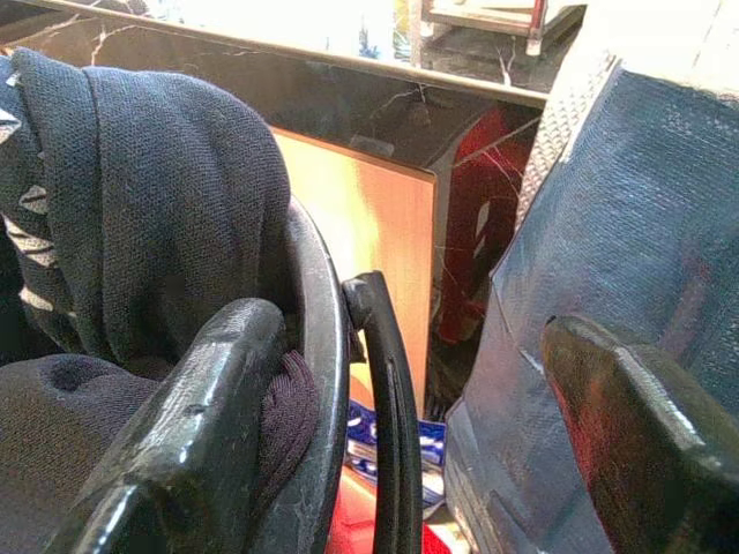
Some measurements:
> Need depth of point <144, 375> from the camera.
Around 12.5 centimetres.
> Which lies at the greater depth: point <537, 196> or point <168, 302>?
Point <537, 196>.
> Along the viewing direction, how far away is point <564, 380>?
About 9.4 centimetres from the camera.
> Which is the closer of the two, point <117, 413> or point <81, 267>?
Point <117, 413> is nearer the lens.
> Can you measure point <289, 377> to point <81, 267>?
Approximately 6.7 centimetres.
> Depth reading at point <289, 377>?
That's 8.8 centimetres.
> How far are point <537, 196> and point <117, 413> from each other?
33.9 centimetres or so.
